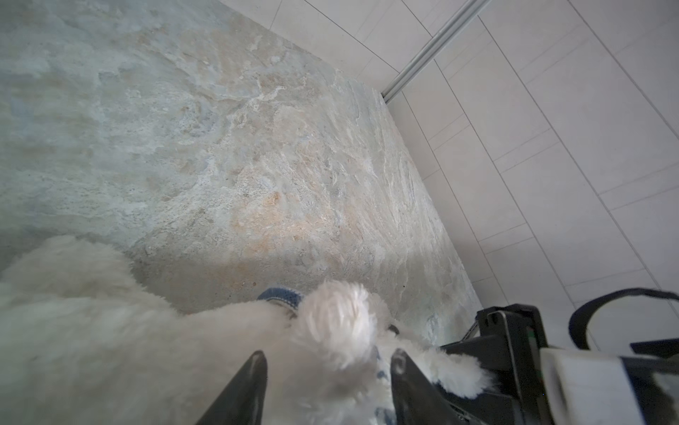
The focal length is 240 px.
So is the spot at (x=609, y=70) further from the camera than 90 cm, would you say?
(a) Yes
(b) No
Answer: (b)
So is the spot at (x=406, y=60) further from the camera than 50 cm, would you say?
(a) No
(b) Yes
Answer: (b)
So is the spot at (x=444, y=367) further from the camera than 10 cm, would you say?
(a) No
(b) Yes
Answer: (b)
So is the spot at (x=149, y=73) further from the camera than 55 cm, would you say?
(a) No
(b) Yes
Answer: (a)
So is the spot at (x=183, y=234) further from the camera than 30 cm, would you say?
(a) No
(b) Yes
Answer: (a)
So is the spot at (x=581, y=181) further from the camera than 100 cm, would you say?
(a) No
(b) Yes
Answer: (a)
